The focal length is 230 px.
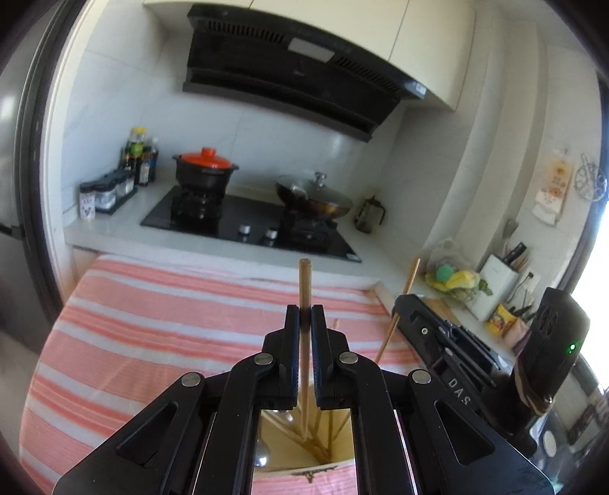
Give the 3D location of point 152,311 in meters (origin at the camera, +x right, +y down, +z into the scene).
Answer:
(-0.316, 0.124, 0.411)

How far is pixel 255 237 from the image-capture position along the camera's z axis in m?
0.736

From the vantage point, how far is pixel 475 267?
778 mm

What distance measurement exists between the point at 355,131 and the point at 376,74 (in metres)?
0.342

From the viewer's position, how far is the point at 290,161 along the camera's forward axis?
1.058 meters

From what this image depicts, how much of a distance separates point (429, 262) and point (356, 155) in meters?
0.641

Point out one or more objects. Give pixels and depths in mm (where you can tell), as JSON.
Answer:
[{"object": "cream utensil holder", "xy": [305, 470]}, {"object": "pink striped tablecloth", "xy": [152, 324], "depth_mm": 386}, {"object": "red-lidded pot", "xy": [206, 171], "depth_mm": 679}, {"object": "hob", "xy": [247, 225]}, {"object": "wooden chopstick", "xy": [303, 282]}, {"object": "wok", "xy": [316, 198], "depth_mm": 768}]

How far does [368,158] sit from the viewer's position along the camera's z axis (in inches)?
44.69

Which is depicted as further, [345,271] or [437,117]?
[437,117]

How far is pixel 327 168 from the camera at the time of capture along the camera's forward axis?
1117mm

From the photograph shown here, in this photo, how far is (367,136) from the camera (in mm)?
985

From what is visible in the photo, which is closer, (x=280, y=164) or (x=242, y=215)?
(x=242, y=215)

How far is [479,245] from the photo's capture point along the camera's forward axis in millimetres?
768

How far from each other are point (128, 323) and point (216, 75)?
2.933ft

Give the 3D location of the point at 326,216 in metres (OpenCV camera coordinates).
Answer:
(0.087, -0.126, 0.831)

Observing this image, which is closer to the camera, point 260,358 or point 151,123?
point 260,358

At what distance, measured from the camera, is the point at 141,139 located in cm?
73.6

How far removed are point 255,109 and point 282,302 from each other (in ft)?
2.733
